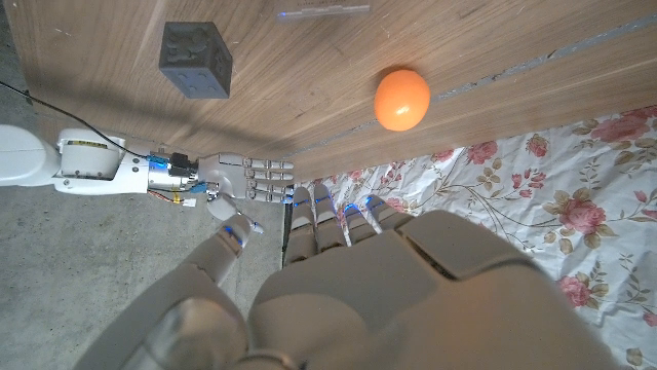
the orange seen at (401, 100) grasp width ... 72 millimeters
proximity winner the cube seen at (197, 60) vs the orange seen at (401, 100) ... the cube
